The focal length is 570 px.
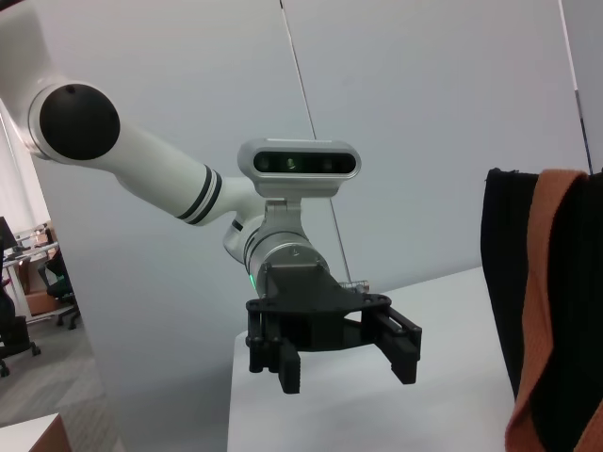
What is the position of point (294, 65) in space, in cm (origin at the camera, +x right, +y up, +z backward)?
(-2.0, 23.6, -83.5)

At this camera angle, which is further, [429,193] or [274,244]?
[429,193]

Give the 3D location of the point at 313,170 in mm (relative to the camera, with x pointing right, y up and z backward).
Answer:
(5, 49, -496)

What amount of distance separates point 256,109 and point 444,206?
0.324 meters

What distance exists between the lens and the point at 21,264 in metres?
4.974

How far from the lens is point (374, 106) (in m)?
0.857

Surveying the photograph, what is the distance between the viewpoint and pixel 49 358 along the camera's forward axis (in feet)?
12.308

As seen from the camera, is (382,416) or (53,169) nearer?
(382,416)

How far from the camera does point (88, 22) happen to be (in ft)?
2.608

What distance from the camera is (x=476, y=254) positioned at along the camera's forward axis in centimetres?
90.3

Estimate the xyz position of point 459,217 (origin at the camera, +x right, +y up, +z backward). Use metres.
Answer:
(0.236, 0.016, -0.893)

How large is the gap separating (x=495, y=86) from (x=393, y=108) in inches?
6.33

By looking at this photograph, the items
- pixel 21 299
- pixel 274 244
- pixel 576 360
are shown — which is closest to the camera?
pixel 576 360

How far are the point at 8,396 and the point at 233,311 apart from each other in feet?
9.466

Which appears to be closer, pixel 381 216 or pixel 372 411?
pixel 372 411

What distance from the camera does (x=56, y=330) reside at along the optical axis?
14.872ft

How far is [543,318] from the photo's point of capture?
0.309 m

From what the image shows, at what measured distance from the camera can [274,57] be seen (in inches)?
32.67

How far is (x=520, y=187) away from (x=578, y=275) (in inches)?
2.09

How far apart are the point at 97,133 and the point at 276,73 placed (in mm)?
415

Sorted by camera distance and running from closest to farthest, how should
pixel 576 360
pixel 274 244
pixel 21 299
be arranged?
pixel 576 360 → pixel 274 244 → pixel 21 299

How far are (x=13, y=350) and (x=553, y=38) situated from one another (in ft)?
13.302

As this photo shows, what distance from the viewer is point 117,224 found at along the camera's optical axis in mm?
832
